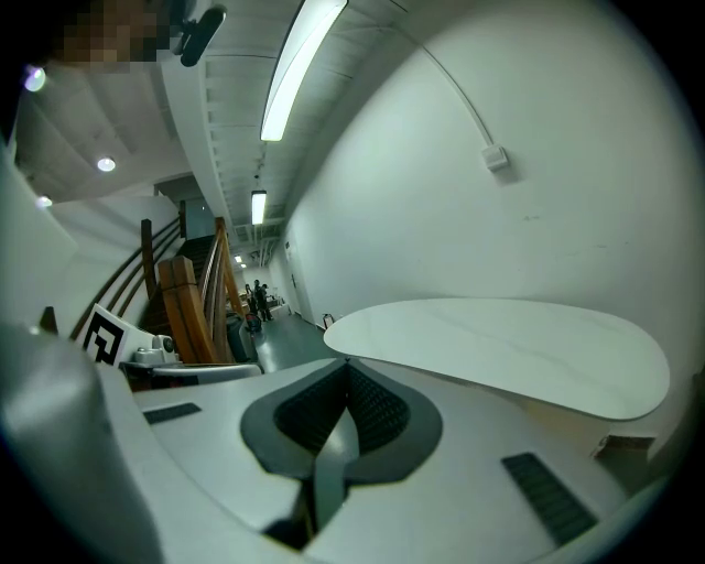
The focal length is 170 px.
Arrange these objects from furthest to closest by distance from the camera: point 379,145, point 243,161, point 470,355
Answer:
1. point 243,161
2. point 379,145
3. point 470,355

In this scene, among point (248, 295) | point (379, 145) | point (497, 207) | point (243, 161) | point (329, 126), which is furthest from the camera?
point (248, 295)

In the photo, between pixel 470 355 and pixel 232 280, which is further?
pixel 232 280

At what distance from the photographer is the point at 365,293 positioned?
1495 mm

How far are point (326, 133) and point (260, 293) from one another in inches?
156.61

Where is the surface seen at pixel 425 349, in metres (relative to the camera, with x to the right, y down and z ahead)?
(0.215, 0.203, 0.436)

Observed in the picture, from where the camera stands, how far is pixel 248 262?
4.201 metres

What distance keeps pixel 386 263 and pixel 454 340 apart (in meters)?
0.801

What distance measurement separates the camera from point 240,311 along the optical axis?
259.3 cm

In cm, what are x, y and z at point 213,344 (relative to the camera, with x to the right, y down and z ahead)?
(-85.5, 40.4, 82.1)

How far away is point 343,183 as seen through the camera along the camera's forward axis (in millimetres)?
1359

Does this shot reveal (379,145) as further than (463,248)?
Yes

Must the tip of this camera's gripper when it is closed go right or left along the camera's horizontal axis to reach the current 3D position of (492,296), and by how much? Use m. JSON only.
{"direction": "right", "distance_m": 0.643}

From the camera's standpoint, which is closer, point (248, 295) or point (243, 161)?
point (243, 161)

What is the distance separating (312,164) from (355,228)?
3.794 feet

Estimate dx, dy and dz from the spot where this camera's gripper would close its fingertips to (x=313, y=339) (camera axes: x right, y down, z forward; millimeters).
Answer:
(-635, 983, 2609)

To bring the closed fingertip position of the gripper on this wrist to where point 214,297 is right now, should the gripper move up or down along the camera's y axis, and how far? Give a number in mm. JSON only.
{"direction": "down", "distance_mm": 115}

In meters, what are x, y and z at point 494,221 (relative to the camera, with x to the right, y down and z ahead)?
(0.586, -0.235, 0.540)

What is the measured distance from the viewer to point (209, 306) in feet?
3.609

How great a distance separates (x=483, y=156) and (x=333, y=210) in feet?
4.502

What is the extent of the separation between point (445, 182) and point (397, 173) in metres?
0.323

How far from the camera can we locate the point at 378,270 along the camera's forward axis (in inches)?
49.90

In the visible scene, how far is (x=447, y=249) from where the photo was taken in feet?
2.490

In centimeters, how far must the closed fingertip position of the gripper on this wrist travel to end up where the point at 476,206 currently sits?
81.3

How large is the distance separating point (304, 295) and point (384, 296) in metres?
2.436

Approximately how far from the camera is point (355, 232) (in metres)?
1.394

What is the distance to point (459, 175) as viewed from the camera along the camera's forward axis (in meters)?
0.597
